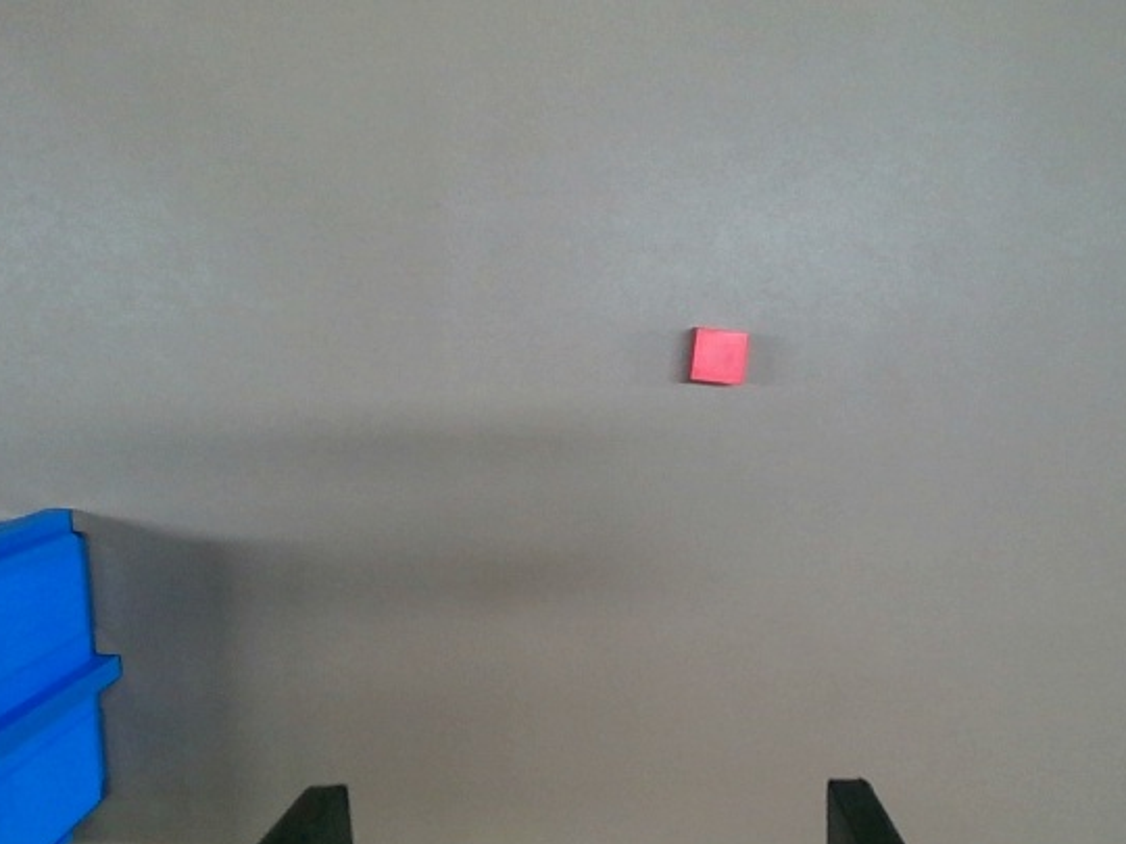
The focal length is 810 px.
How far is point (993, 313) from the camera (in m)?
0.572
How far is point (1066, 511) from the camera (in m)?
0.604
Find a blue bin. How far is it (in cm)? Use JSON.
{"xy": [26, 667], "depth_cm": 53.9}
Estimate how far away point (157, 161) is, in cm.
54.5
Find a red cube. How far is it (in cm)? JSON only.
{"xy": [722, 355], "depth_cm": 54.7}
